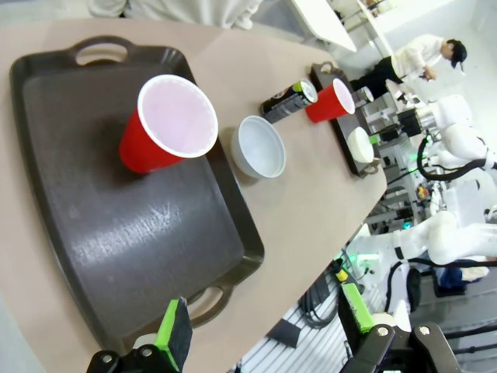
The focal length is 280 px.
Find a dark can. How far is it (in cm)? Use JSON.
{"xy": [300, 95], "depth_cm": 51.4}
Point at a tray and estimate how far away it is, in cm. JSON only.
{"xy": [138, 241], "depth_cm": 34.5}
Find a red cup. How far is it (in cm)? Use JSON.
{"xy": [335, 101], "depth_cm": 64.9}
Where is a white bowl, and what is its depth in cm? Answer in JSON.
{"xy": [258, 148], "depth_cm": 51.8}
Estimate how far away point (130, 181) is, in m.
0.354
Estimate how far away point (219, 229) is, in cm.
45.4
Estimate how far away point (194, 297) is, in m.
0.389
